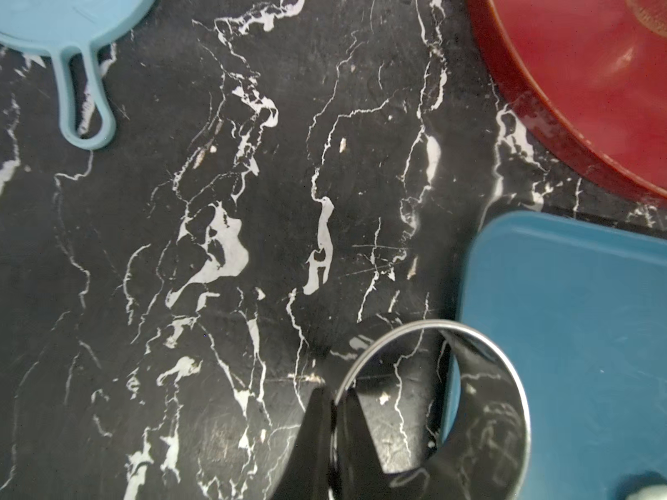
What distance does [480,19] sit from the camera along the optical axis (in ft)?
0.53

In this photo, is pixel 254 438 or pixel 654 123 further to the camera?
pixel 654 123

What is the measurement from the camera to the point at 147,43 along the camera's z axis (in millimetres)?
159

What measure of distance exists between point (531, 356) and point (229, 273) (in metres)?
0.17

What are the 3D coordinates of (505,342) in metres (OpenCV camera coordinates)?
(0.094, 0.048, 0.154)

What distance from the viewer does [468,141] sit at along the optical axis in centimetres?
16.6

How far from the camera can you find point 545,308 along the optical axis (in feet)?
0.51

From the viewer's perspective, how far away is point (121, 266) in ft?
0.49

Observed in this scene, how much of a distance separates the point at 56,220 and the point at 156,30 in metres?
0.11

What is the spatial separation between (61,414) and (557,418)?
25.6 centimetres

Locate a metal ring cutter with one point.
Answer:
[493,433]

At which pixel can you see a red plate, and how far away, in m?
(637,108), 0.174 m

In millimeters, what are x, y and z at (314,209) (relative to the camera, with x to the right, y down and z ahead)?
(-11, -22, 157)

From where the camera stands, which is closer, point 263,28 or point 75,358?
point 75,358

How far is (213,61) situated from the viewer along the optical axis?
0.16 meters

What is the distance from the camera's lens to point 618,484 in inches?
5.88

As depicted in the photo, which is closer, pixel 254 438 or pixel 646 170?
pixel 254 438

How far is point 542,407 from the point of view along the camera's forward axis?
151 mm

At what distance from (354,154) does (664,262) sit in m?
0.19
